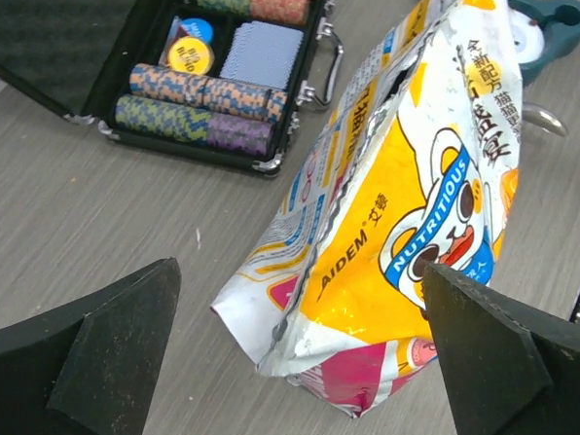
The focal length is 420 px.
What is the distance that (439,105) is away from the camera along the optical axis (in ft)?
0.749

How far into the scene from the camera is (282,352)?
0.183 meters

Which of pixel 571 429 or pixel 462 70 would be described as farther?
pixel 462 70

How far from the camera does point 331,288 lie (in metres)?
0.196

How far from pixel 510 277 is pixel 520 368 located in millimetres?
393

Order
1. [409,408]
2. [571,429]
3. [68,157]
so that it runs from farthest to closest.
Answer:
[68,157]
[409,408]
[571,429]

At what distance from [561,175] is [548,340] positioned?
1.556 feet

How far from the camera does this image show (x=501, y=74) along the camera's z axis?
27.2cm

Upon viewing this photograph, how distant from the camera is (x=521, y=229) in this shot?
444 millimetres

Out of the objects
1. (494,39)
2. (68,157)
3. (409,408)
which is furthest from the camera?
(68,157)

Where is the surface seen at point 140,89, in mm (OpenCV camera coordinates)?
(-168, -145, 481)

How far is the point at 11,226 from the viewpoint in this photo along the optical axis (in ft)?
1.558

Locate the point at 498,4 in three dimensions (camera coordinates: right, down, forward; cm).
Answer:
(13.1, -13.4, 25.6)

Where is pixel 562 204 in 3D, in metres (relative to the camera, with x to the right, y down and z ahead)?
(0.303, -0.014, 0.451)

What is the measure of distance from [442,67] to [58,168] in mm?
443

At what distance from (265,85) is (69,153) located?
0.244 m

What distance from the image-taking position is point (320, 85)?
1.694ft

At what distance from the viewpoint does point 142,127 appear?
0.467m

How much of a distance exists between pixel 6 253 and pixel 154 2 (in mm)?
342

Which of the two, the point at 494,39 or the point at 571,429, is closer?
the point at 571,429

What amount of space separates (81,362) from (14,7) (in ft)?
1.500

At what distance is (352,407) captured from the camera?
0.348 metres
